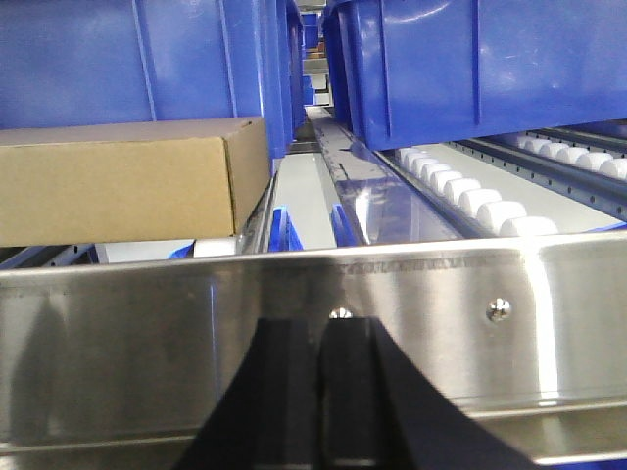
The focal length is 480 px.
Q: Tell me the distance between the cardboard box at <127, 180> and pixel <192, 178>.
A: 3.4 cm
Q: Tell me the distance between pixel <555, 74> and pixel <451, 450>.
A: 57.2 cm
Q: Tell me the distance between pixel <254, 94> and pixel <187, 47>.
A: 6.1 cm
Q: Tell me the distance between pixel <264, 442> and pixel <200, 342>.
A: 11.5 cm
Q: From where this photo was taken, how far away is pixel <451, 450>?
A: 6.5 cm
